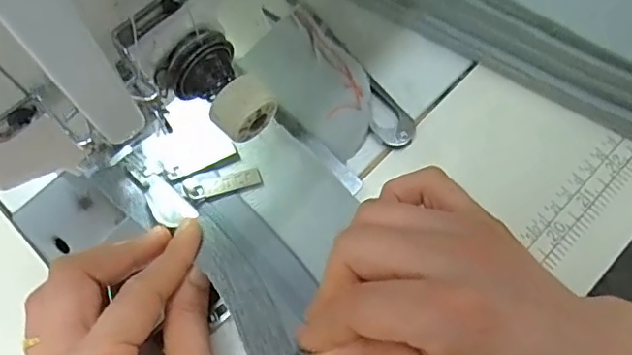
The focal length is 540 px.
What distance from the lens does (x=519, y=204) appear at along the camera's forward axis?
0.937ft

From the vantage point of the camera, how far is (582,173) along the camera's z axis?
289 mm

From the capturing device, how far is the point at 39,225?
0.928 ft

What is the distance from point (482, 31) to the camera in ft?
0.94

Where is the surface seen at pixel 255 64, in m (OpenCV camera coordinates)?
(-0.034, -0.063, 0.304)

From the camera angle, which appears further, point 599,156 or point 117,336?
point 599,156

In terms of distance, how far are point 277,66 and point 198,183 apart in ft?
0.26

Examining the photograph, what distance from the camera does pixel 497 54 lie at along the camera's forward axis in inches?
11.60

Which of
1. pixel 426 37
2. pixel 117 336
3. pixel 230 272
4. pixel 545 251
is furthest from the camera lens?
pixel 426 37

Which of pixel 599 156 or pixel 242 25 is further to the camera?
pixel 242 25

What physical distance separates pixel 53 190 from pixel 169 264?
3.94 inches

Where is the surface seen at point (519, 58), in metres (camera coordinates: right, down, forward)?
(0.108, -0.063, 0.288)

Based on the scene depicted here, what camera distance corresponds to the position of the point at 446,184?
245 mm

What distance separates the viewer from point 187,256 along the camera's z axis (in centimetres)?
24.1

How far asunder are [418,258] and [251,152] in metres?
0.12

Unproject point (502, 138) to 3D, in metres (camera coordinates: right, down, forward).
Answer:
(0.101, -0.021, 0.293)

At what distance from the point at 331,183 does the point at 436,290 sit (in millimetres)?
100

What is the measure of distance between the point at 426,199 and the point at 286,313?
0.281 feet

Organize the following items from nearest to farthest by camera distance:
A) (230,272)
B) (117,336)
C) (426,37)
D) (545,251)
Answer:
(117,336), (230,272), (545,251), (426,37)

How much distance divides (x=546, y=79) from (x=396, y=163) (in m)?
0.09

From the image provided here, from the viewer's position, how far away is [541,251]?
276mm

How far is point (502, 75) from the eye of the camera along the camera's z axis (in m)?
0.30

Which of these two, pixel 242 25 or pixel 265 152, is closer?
pixel 265 152
